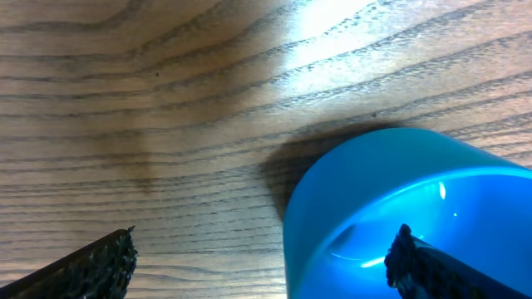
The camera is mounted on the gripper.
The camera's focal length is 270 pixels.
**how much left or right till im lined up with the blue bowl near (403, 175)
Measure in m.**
My estimate is 0.034m right.

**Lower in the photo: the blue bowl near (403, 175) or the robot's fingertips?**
In the photo, the robot's fingertips appear lower than the blue bowl near (403, 175).

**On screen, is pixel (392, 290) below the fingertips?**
Yes.

